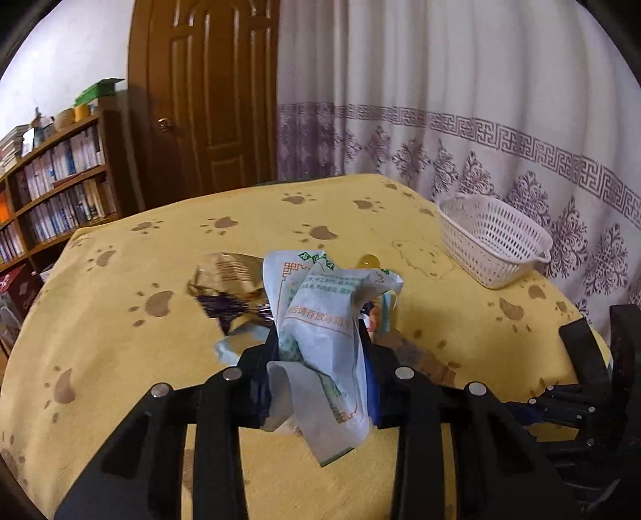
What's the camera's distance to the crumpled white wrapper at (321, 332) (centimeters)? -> roughly 9.5 cm
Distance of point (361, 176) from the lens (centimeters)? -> roughly 58.8 cm
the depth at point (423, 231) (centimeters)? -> roughly 39.1 cm
